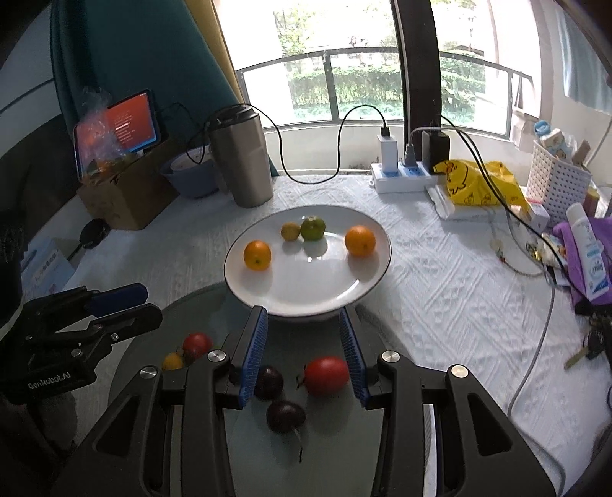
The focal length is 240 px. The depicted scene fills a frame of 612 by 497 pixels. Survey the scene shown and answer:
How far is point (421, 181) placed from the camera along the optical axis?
13.29 inches

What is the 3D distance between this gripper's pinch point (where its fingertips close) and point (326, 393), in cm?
7.0

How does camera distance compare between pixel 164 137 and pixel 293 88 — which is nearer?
pixel 164 137

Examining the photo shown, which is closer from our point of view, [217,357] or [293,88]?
[217,357]

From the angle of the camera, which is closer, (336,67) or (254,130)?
(254,130)

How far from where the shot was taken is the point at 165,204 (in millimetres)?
470

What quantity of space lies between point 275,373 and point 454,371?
13.2cm

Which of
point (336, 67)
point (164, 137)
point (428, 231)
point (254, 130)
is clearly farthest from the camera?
point (336, 67)

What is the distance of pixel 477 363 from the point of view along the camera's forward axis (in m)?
0.142

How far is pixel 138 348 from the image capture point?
20.9cm

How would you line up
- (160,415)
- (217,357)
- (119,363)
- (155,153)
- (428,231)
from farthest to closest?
(155,153) → (428,231) → (119,363) → (217,357) → (160,415)

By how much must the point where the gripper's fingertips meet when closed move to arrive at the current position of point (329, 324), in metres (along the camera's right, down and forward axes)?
(0.024, 0.032, 0.078)

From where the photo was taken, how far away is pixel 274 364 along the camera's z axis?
18.5cm

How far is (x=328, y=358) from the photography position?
0.521ft

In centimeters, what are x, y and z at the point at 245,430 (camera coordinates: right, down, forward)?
(-4.5, 14.2, 14.1)

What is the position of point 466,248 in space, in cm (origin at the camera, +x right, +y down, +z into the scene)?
(20.1, -0.1, 23.9)

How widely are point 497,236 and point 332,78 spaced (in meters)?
1.798

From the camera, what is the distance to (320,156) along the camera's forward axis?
6.100ft

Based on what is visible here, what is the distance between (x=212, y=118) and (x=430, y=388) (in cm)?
40.8

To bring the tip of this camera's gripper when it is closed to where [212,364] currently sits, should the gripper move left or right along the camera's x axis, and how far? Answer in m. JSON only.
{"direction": "left", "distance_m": 0.033}

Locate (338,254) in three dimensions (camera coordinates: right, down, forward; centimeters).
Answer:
(4.1, 0.5, 26.6)

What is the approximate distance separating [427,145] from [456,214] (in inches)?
5.19

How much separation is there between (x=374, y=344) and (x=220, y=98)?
450 millimetres

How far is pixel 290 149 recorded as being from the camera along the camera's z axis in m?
1.899

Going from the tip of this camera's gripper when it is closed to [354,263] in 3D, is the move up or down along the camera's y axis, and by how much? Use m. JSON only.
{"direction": "up", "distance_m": 0.022}

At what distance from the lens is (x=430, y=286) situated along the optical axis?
215 millimetres

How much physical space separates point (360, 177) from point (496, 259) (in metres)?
0.284
